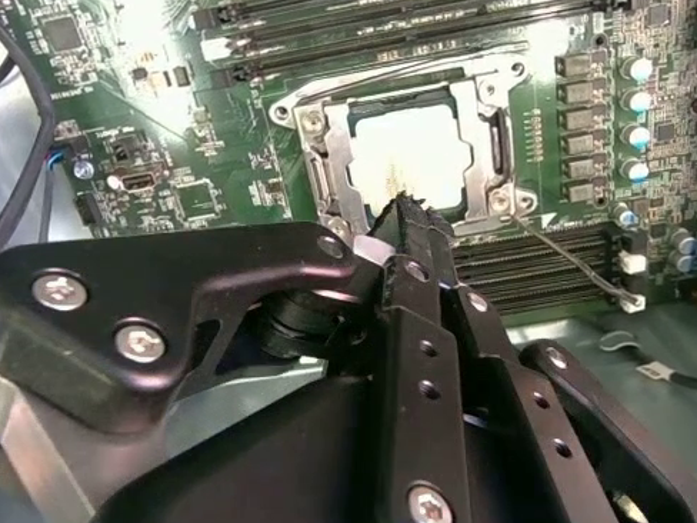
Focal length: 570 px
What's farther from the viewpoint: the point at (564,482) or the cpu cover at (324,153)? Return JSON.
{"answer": "cpu cover at (324,153)"}
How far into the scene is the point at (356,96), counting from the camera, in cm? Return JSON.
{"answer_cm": 22.0}
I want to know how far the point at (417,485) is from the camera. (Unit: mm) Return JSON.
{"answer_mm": 64}
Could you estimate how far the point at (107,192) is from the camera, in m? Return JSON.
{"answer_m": 0.246}
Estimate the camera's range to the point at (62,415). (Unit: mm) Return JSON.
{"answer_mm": 68}
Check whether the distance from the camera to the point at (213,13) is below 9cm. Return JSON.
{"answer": false}
